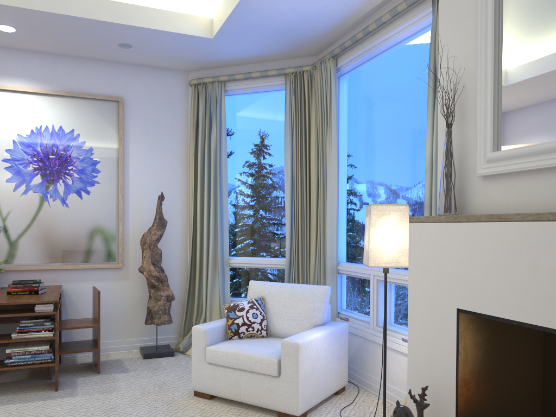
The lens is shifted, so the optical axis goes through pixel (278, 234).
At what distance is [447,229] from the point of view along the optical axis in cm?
187

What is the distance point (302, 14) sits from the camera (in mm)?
3189

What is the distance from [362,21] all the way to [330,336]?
2128mm

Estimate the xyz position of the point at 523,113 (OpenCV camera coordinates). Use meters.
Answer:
(0.85, -0.42, 1.66)

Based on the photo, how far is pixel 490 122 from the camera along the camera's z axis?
176 cm

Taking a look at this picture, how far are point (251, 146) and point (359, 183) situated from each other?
1182 mm

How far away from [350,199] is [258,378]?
4.98 feet

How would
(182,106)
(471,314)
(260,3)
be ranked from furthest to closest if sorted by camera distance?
1. (182,106)
2. (260,3)
3. (471,314)

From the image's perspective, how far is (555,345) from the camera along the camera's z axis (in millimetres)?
1945

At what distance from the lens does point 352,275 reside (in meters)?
3.47

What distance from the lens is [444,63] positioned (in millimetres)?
2026

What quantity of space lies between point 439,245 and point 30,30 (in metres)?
3.26

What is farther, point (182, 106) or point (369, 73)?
point (182, 106)

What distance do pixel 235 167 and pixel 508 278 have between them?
302 cm

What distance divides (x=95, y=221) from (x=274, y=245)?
1.53m

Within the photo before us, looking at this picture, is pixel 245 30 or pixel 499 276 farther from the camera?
pixel 245 30

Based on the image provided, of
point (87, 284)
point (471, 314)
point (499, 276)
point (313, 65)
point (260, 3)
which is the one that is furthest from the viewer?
point (87, 284)

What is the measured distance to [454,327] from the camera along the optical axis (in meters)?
1.83

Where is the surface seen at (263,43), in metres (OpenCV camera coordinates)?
(-0.11, -1.47, 3.69)

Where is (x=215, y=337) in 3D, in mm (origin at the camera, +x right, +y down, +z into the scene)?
(-401, 663, 3076)

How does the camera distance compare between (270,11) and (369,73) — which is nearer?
(270,11)

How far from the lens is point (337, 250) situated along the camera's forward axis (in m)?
3.79

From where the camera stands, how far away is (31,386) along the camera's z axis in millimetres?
3257
